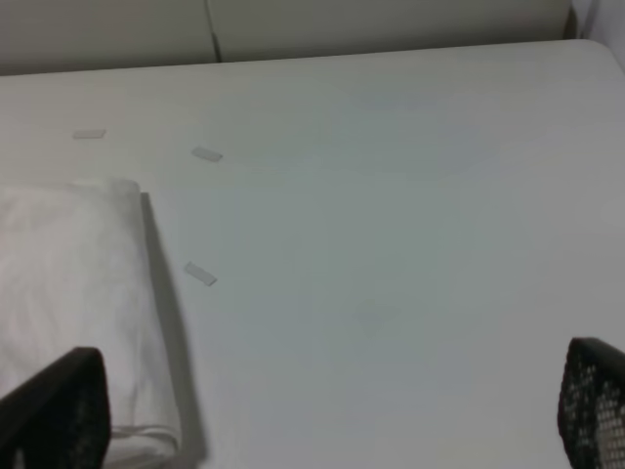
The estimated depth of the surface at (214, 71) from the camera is 24.5 inches.
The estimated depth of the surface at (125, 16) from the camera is 24.5 inches.
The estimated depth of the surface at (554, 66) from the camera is 23.0 inches.
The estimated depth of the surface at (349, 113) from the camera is 22.0 inches.
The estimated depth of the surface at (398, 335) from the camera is 15.4 inches.
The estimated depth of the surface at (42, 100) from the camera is 23.9 inches.
